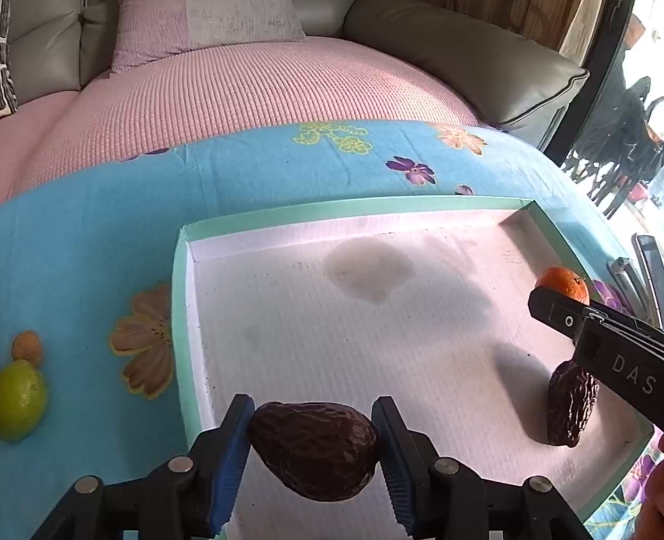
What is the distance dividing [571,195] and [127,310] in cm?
50.6

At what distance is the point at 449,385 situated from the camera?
0.555 ft

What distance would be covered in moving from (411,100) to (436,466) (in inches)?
19.72

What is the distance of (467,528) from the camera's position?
0.155 ft

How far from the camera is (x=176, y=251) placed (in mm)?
162

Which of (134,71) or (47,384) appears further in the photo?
(134,71)

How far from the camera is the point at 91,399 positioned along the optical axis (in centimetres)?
13.5

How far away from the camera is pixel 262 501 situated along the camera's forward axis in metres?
0.12

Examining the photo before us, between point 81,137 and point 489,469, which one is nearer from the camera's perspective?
point 489,469

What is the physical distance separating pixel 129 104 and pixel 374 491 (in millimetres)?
510

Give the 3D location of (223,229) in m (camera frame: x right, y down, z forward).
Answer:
(-0.063, -0.025, 0.184)

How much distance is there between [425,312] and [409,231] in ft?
0.23

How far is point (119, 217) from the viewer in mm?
218

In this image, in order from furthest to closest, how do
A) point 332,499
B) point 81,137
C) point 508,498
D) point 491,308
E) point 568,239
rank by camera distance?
point 81,137, point 568,239, point 491,308, point 332,499, point 508,498

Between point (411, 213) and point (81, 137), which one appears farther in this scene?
point (81, 137)

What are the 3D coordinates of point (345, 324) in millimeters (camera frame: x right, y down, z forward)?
(8, 31, 184)

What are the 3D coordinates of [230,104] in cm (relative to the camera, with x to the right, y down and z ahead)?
(-12.2, -21.2, 36.0)

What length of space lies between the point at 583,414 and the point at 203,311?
239 mm

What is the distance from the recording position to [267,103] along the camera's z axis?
37.3 centimetres

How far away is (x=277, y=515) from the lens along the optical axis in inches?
4.56

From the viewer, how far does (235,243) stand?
195 millimetres

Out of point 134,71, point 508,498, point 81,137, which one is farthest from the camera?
point 134,71

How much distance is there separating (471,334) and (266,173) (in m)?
0.20
